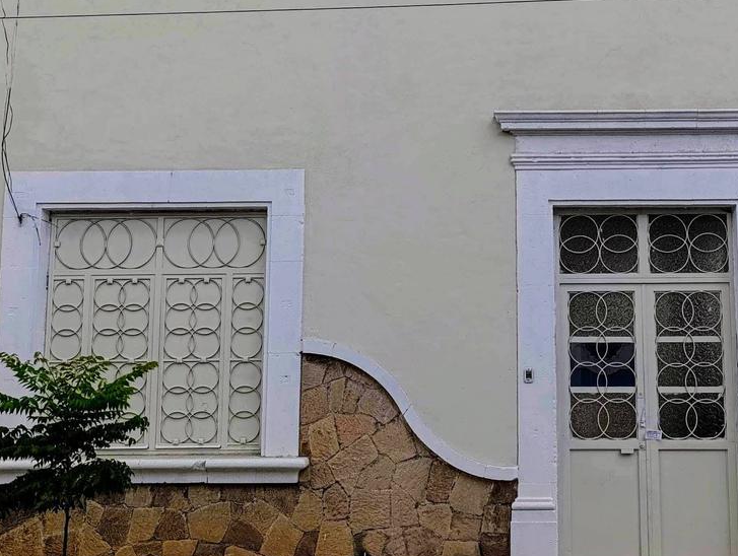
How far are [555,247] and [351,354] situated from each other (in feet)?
5.43

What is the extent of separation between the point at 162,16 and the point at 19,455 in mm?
3566

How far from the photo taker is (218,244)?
897cm

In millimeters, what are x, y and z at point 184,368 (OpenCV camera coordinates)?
(-1319, 647, 8922)

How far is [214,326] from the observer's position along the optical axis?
8906 mm

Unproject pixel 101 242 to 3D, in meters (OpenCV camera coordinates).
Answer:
(-1.95, -0.27, 9.09)

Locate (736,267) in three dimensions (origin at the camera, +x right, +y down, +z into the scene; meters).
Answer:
(2.65, -0.07, 8.38)

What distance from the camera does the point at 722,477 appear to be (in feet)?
27.6

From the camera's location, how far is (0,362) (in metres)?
8.90

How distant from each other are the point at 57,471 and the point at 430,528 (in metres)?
2.67

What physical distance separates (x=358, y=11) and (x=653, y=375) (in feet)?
11.3

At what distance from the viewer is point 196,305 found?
8.95 m

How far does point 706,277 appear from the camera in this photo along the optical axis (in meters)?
8.51

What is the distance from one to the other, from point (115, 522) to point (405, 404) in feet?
7.18

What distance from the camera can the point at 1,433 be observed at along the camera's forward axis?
7060mm

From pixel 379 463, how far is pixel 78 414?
235 cm

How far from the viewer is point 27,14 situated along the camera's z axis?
9.18 m

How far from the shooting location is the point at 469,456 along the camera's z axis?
847 cm
